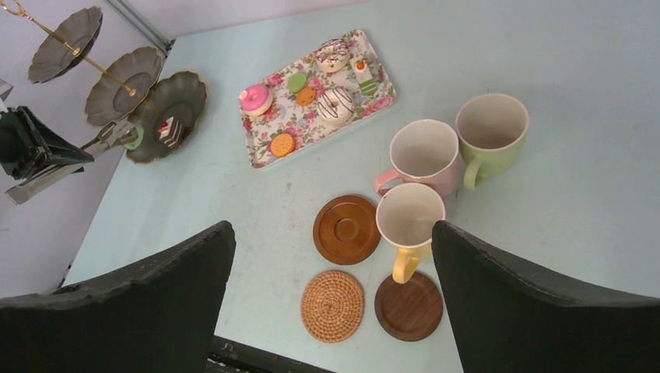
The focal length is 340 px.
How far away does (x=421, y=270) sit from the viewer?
46.1 cm

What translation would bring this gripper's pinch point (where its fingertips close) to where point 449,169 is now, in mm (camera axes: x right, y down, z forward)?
(137, -38, 243)

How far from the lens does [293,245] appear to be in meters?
0.549

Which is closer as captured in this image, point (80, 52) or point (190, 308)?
point (190, 308)

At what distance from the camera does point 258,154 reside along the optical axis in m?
0.651

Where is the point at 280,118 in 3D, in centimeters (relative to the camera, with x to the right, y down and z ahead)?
(-10.4, -13.7, 66.6)

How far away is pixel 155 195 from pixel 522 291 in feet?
2.546

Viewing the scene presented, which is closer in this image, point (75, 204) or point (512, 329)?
point (512, 329)

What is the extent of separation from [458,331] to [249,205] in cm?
53.6

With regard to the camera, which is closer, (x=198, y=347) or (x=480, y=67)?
(x=198, y=347)

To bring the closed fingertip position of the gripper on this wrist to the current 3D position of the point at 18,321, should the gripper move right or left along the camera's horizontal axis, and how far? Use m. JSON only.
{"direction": "left", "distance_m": 0.046}

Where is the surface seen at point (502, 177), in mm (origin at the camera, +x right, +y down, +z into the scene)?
(238, -14, 469)

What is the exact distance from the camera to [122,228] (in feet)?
2.361

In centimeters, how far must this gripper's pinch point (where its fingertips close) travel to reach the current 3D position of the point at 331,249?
37.3

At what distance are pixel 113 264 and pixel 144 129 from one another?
30.5 centimetres

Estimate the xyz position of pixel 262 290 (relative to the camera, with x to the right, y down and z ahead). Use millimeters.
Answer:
(-113, 166, 538)

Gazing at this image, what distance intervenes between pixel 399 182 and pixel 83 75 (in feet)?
2.679

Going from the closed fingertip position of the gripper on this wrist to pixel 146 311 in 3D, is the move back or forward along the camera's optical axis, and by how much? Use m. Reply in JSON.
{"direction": "back", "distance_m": 0.068}

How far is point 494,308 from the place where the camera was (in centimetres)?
9.0

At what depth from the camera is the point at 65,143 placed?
55.2 cm

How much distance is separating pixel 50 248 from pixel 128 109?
0.391 metres

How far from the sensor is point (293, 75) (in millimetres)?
697

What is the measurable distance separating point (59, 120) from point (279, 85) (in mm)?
529

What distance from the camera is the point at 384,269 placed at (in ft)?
1.575

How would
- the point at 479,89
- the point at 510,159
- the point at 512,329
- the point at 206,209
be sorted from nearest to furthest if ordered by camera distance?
the point at 512,329 < the point at 510,159 < the point at 479,89 < the point at 206,209

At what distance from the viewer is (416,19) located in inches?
25.27

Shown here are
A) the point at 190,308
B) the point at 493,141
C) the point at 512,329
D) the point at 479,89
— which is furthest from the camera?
the point at 479,89
